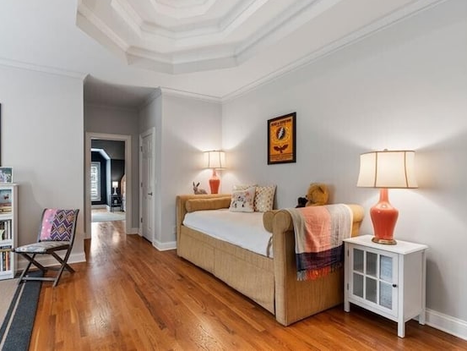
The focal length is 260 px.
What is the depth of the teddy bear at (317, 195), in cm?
276.4
